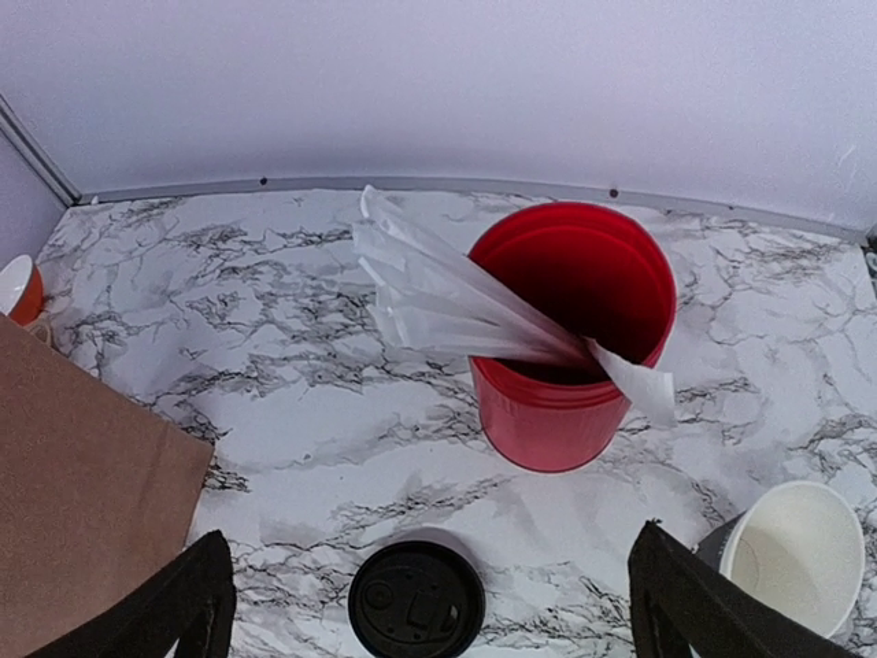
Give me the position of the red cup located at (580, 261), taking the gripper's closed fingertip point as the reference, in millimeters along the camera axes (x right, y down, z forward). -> (85, -88, 161)
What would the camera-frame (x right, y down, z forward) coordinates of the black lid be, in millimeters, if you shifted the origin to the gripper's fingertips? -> (-8, 122, 168)
